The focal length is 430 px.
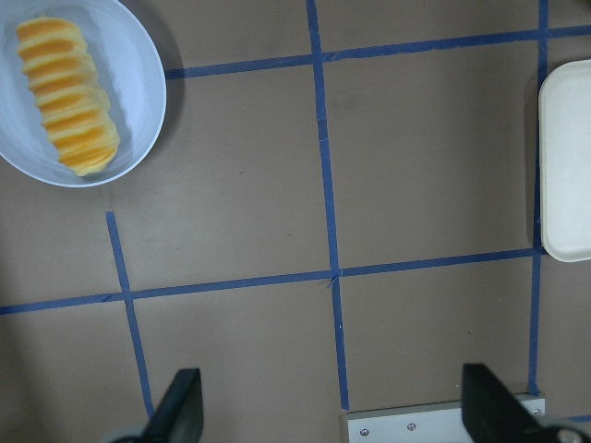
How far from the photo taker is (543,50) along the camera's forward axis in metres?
0.449

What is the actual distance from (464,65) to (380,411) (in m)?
0.424

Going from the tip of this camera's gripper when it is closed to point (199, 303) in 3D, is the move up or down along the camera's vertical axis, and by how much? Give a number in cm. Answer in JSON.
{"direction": "down", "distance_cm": 3.9}

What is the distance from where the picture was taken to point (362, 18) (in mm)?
440

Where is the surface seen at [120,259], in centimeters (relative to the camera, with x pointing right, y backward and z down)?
(-20.4, -49.5, 4.4)

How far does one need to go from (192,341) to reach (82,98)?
0.977 feet

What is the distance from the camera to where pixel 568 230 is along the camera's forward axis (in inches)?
19.42

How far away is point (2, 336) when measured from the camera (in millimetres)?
515

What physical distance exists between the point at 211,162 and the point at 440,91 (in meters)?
0.259

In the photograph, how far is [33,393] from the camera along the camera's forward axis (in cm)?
53.4

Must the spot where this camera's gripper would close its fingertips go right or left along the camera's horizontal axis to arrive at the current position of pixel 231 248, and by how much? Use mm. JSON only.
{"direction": "left", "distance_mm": 88}

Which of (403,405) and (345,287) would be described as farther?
(403,405)

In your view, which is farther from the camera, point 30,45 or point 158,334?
point 158,334

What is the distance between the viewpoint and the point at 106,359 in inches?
20.68

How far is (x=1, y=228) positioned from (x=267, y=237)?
30.1 centimetres

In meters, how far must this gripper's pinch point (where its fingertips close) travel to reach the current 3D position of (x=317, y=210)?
0.334

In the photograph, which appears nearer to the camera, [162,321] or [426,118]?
[426,118]

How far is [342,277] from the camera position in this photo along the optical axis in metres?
0.506

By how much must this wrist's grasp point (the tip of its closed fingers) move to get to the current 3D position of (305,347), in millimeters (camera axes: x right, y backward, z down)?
(-2, -367, 97)

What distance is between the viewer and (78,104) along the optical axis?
1.359 ft

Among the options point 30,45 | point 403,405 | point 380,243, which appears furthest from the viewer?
point 403,405

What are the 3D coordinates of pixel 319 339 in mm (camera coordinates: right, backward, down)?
(26, -524, 144)

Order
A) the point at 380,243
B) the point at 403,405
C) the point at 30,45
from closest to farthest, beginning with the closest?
the point at 30,45
the point at 380,243
the point at 403,405

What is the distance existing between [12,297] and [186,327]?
0.675 feet

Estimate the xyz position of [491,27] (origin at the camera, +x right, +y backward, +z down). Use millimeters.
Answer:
(201, -443, -202)

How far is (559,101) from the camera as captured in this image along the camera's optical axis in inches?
18.06

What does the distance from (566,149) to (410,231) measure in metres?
0.190
